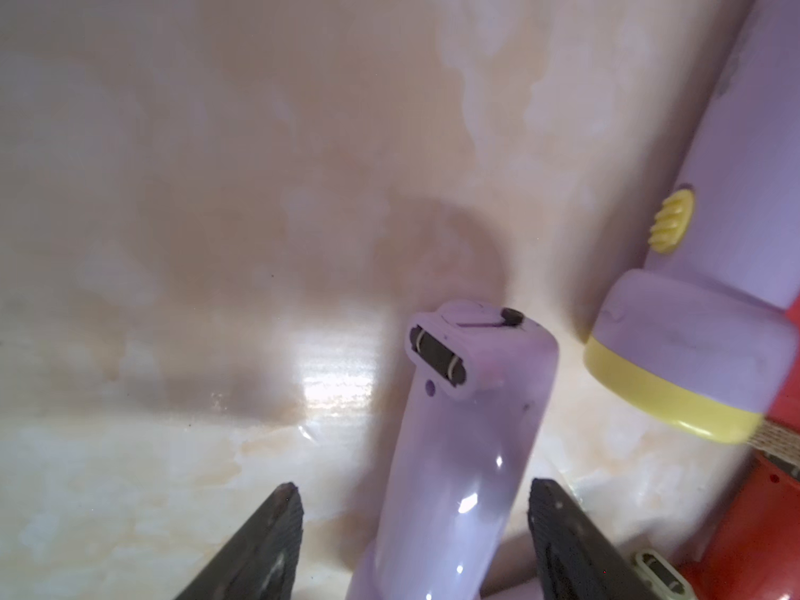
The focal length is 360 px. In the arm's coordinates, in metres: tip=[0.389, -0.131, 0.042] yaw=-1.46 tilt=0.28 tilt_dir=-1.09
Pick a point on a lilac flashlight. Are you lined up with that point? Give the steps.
Lilac flashlight: pixel (471, 418)
Going straight down, the gripper lands at: (411, 507)
Error right in the image ≈ 0.012 m
Error up in the image ≈ 0.031 m
Image right, in the arm's axes = (cos(yaw), sin(yaw)) = (cos(-1.46), sin(-1.46)) = (0.111, -0.994)
Image up, in the arm's axes = (-sin(yaw), cos(yaw)) = (0.994, 0.111)
Move = error right × image right + error up × image up = 0.012 × (0.111, -0.994) + 0.031 × (0.994, 0.111) = (0.032, -0.008) m
Goal = tip + move = (0.389, -0.131) + (0.032, -0.008) = (0.421, -0.139) m
Length of the move = √(0.032² + (-0.008)²) = 0.033 m
Lined up (within 0.02 m)? 0.033 ≥ 0.02, so no
